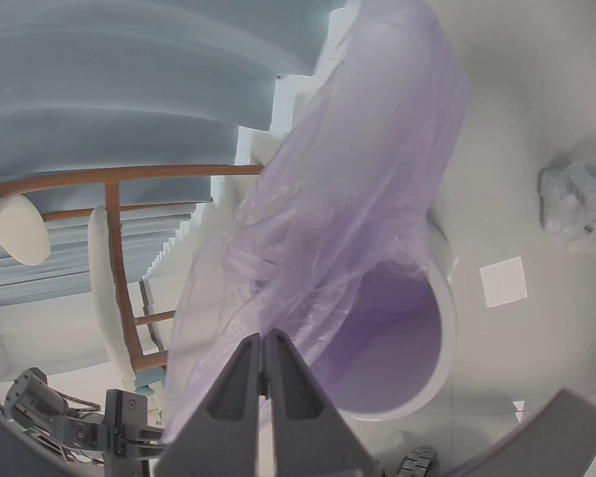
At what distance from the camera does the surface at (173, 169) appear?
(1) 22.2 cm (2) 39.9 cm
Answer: 2
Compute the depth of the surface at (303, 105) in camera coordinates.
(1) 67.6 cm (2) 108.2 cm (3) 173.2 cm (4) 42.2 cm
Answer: 4
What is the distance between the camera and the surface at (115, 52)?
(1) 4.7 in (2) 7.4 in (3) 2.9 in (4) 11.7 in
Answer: 2
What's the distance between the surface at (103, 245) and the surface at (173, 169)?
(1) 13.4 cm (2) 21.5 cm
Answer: 2
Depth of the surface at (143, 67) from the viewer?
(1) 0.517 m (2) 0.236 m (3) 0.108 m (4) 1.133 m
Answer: 2
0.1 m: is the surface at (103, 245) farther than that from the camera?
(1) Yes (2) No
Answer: 1
